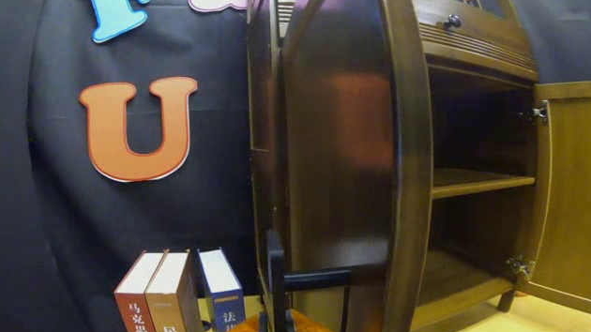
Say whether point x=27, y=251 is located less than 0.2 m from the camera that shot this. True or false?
False
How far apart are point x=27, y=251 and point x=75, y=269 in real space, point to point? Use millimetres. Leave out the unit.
214
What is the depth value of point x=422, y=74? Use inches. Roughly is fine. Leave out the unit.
5
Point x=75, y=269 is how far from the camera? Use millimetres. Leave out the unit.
635
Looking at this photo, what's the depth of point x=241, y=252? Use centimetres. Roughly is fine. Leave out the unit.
79
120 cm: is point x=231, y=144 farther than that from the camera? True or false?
False
